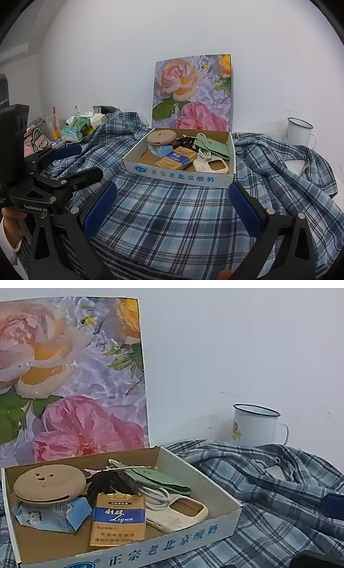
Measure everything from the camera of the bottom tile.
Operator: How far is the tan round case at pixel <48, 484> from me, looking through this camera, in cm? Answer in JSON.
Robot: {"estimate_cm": 29.3}
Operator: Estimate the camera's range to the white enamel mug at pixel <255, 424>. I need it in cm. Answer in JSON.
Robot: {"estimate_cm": 55.9}
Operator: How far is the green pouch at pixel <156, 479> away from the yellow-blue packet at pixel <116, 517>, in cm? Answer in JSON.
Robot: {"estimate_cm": 7.8}
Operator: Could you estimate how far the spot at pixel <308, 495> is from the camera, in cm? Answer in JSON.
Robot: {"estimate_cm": 38.4}
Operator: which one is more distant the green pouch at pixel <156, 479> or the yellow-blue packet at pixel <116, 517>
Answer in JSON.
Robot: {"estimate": "green pouch"}
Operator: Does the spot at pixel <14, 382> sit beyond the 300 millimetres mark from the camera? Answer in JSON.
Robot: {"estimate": true}
